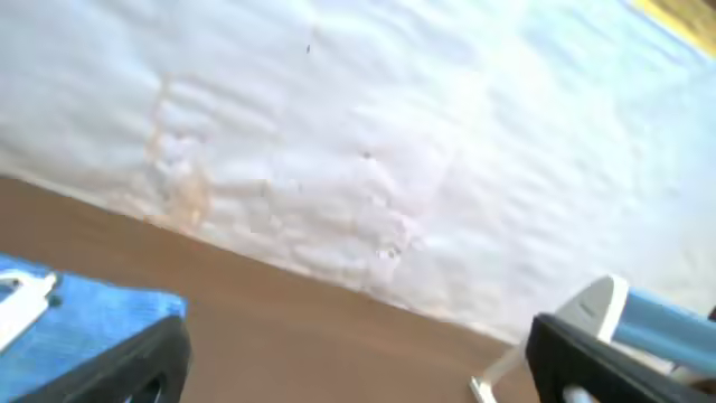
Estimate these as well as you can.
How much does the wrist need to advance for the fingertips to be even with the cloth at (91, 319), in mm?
About 197 millimetres, forward only.

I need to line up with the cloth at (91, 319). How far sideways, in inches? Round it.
Looks like 11 inches to the left.

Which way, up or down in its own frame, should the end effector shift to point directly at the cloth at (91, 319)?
In the gripper frame, pointing straight at the cloth at (91, 319) requires the gripper to move down.

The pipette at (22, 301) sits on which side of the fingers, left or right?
left

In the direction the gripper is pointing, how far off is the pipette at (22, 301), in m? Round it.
I'd say 0.18 metres.

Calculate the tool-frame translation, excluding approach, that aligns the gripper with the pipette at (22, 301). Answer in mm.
Move the gripper 339 millimetres to the left and 175 millimetres down.

